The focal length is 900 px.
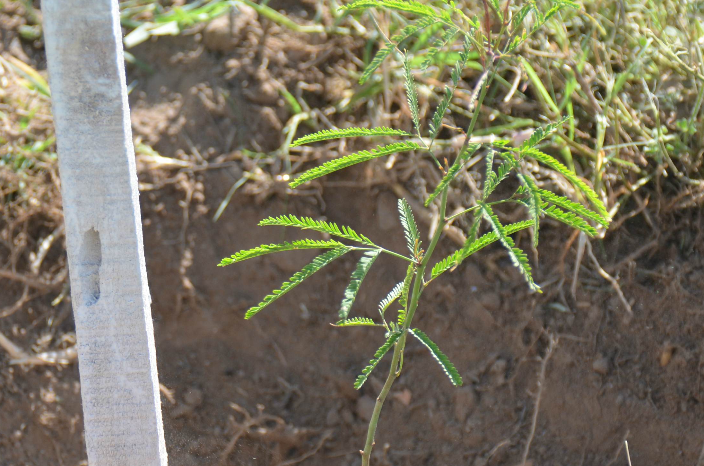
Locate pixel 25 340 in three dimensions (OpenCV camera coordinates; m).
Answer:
(-0.86, 0.28, 2.36)

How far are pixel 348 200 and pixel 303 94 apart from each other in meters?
0.37

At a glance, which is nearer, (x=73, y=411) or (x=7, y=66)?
(x=73, y=411)

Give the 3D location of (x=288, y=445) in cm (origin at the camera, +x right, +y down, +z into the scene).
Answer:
(-17, 57, 236)

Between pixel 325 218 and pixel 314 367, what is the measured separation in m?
0.41

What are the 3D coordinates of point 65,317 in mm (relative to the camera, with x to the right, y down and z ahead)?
(-773, 229, 2418)

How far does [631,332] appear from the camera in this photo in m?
2.31

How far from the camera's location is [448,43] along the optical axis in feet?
5.32

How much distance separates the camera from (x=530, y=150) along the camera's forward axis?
153 cm

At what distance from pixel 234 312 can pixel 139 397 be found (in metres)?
0.84

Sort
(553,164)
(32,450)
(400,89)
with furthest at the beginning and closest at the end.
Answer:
(400,89), (32,450), (553,164)

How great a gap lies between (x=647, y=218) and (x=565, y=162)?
0.26 meters

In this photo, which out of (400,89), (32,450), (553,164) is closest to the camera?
(553,164)

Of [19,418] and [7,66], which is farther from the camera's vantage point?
[7,66]

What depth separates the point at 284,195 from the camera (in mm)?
2525

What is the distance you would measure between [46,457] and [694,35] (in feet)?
6.77

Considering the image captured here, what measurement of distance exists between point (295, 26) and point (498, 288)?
1.00 metres

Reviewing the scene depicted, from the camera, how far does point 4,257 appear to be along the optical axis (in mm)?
2444

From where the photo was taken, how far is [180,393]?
2.39m

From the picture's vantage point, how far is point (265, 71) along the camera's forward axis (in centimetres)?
269

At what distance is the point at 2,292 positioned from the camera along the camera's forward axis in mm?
2417

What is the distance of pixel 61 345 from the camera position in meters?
2.37
